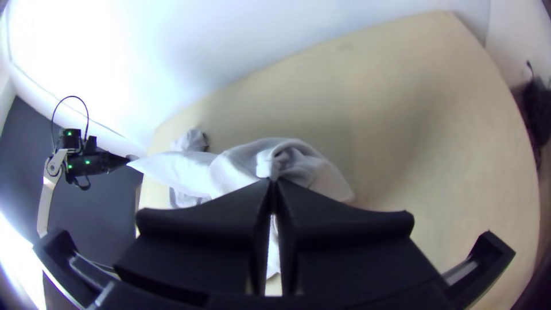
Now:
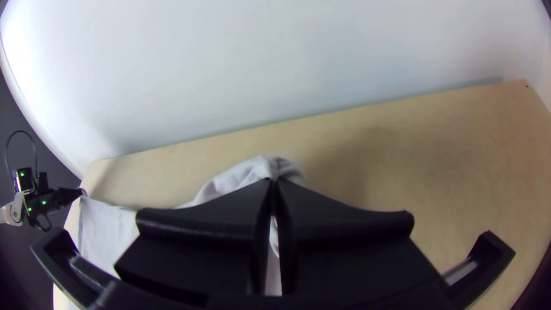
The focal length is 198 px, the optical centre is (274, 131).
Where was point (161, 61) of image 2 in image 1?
[235, 31]
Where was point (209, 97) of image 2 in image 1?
[264, 44]
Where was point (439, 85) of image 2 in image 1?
[383, 17]
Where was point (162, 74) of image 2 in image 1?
[236, 38]
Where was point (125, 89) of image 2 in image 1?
[208, 52]
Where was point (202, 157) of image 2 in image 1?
[269, 72]
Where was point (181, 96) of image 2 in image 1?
[247, 47]
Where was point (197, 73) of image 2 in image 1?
[257, 33]
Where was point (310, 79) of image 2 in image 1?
[313, 27]
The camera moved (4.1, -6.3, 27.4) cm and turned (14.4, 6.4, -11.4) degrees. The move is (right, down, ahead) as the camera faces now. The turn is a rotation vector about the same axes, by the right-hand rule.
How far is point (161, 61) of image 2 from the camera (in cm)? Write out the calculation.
In image 1: (235, 31)
Lens distortion: too large to triangulate
Depth ~ 22.2 cm
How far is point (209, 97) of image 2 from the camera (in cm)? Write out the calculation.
In image 1: (264, 44)
Lens distortion: too large to triangulate
Depth ~ 26.4 cm
